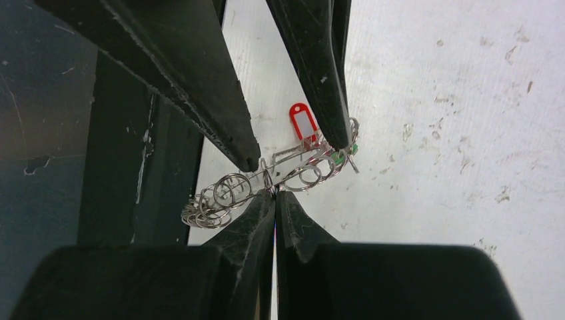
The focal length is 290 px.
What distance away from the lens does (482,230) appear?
333 mm

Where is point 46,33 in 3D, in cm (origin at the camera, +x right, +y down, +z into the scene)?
(-27.0, -14.6, 33.0)

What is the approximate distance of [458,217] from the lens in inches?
13.08

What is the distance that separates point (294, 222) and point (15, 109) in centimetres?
41.2

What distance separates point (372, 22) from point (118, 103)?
302 mm

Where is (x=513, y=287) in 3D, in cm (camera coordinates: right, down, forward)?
(27.6, 15.1, 33.8)

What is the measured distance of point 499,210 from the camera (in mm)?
330

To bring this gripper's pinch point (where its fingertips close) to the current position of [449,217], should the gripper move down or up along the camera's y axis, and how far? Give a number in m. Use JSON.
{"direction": "down", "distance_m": 0.048}

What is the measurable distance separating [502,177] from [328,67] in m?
0.347

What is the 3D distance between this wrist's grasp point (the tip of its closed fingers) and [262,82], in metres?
0.206

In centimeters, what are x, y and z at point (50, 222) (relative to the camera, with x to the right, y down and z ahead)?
(-28.5, 7.8, 35.4)

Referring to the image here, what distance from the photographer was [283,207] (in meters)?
0.110

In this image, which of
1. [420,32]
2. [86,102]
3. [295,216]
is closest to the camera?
[295,216]

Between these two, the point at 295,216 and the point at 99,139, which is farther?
the point at 99,139

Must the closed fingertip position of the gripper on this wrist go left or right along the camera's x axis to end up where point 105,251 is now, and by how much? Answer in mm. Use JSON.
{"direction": "left", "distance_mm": 17}

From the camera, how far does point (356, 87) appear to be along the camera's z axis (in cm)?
32.2

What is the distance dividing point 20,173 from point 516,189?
1.931 feet

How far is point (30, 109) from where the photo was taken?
13.42 inches

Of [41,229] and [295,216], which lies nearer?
[295,216]

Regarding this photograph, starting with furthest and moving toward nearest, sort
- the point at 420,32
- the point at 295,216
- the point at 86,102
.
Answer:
the point at 86,102, the point at 420,32, the point at 295,216

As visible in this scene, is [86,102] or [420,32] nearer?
[420,32]

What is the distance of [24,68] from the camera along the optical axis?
0.336 metres

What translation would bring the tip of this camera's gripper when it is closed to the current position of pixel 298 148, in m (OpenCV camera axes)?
(0.024, -0.031, 0.178)

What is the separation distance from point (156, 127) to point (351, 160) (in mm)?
227

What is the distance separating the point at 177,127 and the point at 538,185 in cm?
41.8

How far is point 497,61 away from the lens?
312 millimetres

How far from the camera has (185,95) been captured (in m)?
0.085
